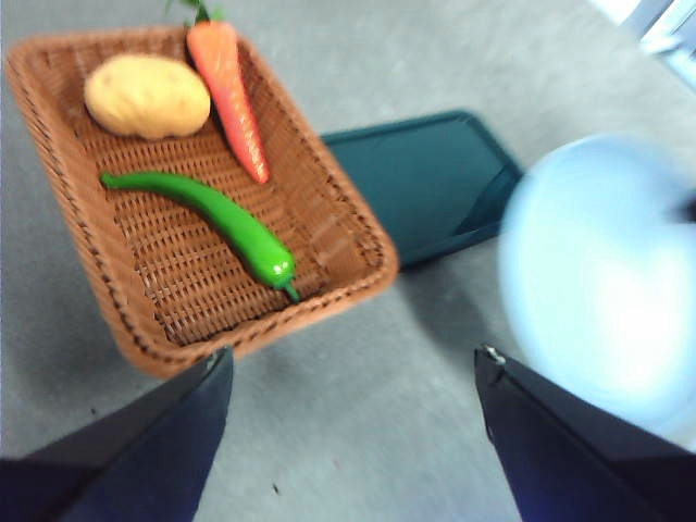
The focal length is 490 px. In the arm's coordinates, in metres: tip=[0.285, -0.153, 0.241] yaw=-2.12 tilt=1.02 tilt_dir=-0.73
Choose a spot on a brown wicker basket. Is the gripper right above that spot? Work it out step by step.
Brown wicker basket: at (177, 296)
Going straight down, the gripper lands at: (256, 512)
Error right in the image ≈ -0.073 m
Error up in the image ≈ 0.130 m
Image right, in the arm's axes = (cos(yaw), sin(yaw)) = (cos(-2.12), sin(-2.12)) = (-0.522, -0.853)
Image up, in the arm's axes = (-sin(yaw), cos(yaw)) = (0.853, -0.522)
Move = error right * image right + error up * image up = -0.073 * (-0.522, -0.853) + 0.130 * (0.853, -0.522) = (0.149, -0.006) m
New position = tip + move = (0.285, -0.153) + (0.149, -0.006) = (0.434, -0.159) m
Distance to move = sqrt(0.149^2 + (-0.006)^2) = 0.149 m
Lined up (within 0.02 m)? 0.149 >= 0.02, so no
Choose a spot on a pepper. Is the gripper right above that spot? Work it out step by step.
Pepper: at (266, 258)
Going straight down, the gripper lands at: (256, 512)
Error right in the image ≈ -0.018 m (measured parallel to the ground, though from here the point appears right of the landing spot)
Error up in the image ≈ 0.153 m
Image right, in the arm's axes = (cos(yaw), sin(yaw)) = (cos(-2.12), sin(-2.12)) = (-0.522, -0.853)
Image up, in the arm's axes = (-sin(yaw), cos(yaw)) = (0.853, -0.522)
Move = error right * image right + error up * image up = -0.018 * (-0.522, -0.853) + 0.153 * (0.853, -0.522) = (0.140, -0.065) m
New position = tip + move = (0.285, -0.153) + (0.140, -0.065) = (0.425, -0.218) m
Distance to move = sqrt(0.140^2 + (-0.065)^2) = 0.154 m
Lined up (within 0.02 m)? 0.154 >= 0.02, so no
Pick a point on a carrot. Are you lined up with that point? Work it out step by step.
Carrot: at (211, 38)
Going straight down, the gripper lands at: (256, 512)
Error right in the image ≈ -0.086 m
Error up in the image ≈ 0.328 m
Image right, in the arm's axes = (cos(yaw), sin(yaw)) = (cos(-2.12), sin(-2.12)) = (-0.522, -0.853)
Image up, in the arm's axes = (-sin(yaw), cos(yaw)) = (0.853, -0.522)
Move = error right * image right + error up * image up = -0.086 * (-0.522, -0.853) + 0.328 * (0.853, -0.522) = (0.325, -0.098) m
New position = tip + move = (0.285, -0.153) + (0.325, -0.098) = (0.610, -0.251) m
Distance to move = sqrt(0.325^2 + (-0.098)^2) = 0.339 m
Lined up (within 0.02 m)? 0.339 >= 0.02, so no
